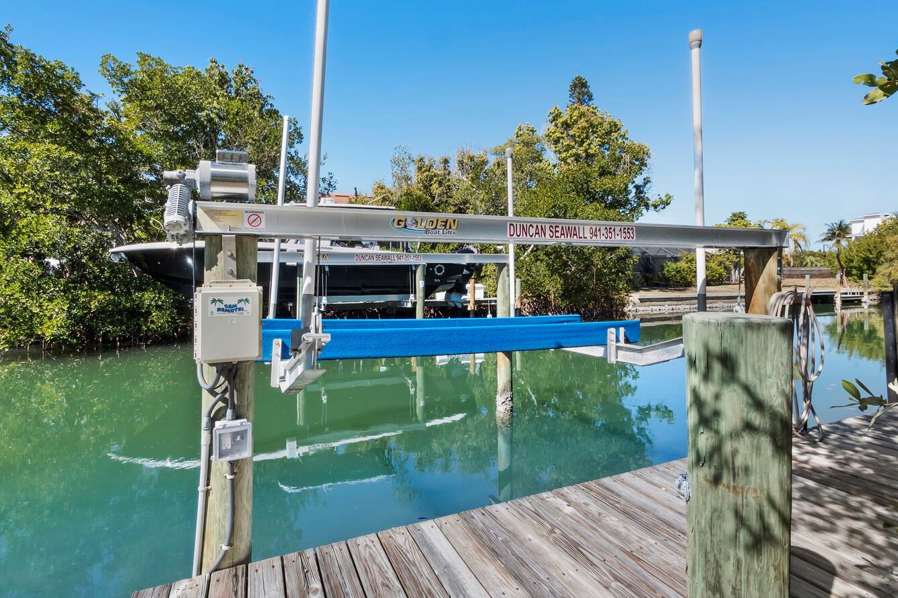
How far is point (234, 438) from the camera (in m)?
1.805
